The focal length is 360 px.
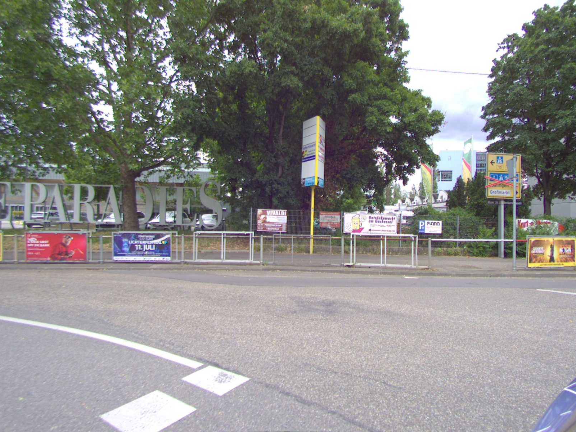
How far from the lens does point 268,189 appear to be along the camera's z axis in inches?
595

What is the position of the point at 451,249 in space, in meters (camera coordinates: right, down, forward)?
(6.67, 1.30, 14.59)

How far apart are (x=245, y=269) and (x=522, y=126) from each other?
14.5 m

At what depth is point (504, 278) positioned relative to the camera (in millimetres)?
9337

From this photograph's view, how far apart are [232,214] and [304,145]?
5.54 meters

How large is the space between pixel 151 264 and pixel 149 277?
2.57 m

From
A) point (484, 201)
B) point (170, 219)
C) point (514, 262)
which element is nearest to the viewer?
point (514, 262)

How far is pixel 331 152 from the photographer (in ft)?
55.4

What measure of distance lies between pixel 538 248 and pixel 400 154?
7.91 meters

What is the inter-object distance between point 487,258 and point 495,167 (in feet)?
11.6

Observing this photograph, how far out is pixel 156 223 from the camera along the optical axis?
19229 millimetres

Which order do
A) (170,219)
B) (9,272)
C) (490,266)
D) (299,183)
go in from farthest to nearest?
(170,219)
(299,183)
(490,266)
(9,272)

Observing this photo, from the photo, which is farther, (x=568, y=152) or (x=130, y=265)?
(x=568, y=152)

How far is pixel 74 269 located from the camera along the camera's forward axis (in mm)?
10816

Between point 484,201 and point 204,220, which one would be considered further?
point 204,220

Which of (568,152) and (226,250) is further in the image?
(568,152)

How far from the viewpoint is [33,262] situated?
37.1 ft

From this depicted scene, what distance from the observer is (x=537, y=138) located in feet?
53.0

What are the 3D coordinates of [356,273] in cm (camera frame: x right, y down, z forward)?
(198, 158, 1034)

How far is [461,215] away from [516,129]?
5.11 metres

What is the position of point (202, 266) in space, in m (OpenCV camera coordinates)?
(-2.69, 1.51, 11.23)

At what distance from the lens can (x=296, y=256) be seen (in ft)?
42.6

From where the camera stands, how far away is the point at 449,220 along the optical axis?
15.4 metres
